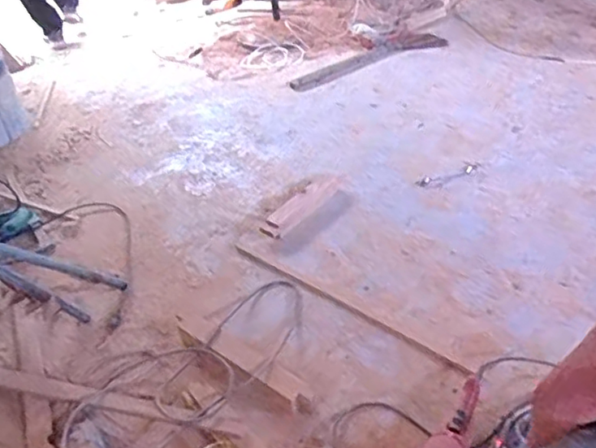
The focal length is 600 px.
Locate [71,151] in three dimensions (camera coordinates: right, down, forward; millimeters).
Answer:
(-857, -274, 2231)

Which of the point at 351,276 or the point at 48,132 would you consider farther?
the point at 48,132

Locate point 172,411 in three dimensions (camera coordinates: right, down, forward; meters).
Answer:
(-0.273, 0.405, 1.305)

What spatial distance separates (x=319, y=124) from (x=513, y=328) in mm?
1176

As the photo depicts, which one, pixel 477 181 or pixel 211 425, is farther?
pixel 477 181

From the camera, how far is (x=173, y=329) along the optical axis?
4.868 ft

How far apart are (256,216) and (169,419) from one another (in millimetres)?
728

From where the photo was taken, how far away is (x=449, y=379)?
1377 mm

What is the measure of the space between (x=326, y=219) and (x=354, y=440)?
0.723 metres

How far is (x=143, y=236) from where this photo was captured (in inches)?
70.26

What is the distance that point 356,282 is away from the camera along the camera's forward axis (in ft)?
5.321

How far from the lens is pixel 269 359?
1371 millimetres

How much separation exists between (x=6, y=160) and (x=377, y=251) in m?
1.401

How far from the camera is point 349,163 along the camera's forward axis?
6.735 ft

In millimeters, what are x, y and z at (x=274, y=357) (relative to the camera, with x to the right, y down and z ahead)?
(-54, 305, 1381)

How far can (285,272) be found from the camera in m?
1.670

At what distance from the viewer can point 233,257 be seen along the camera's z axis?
67.40 inches

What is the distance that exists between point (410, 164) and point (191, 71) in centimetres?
128.1

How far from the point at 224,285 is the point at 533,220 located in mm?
899

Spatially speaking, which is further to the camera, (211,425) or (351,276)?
(351,276)

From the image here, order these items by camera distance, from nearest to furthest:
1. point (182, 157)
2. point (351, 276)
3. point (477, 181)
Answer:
point (351, 276) < point (477, 181) < point (182, 157)

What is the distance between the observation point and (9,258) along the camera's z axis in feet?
4.959

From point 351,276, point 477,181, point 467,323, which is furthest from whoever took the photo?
point 477,181
